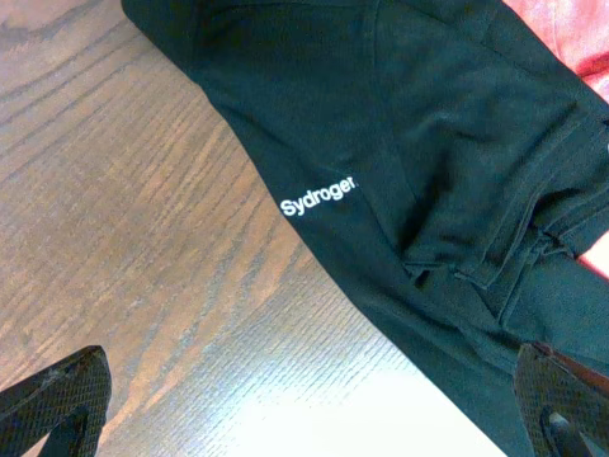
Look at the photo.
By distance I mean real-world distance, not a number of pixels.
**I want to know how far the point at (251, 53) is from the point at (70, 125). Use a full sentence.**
Taking depth into account, the point at (251, 53) and the point at (70, 125) are 5.8 inches apart.

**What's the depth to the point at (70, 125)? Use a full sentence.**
The depth of the point at (70, 125) is 12.1 inches.

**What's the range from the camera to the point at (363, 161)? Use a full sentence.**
The picture puts the point at (363, 161) at a depth of 11.8 inches.

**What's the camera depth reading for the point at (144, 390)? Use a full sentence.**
In camera coordinates, the point at (144, 390) has a depth of 12.2 inches.

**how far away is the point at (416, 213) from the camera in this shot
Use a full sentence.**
From where the picture was taken, the point at (416, 213) is about 11.6 inches away.

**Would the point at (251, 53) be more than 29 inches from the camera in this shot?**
no

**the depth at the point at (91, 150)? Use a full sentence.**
From the viewpoint of this photo, the point at (91, 150) is 12.2 inches away.

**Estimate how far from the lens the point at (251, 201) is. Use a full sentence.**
Relative to the camera, the point at (251, 201) sits at a depth of 12.2 inches.

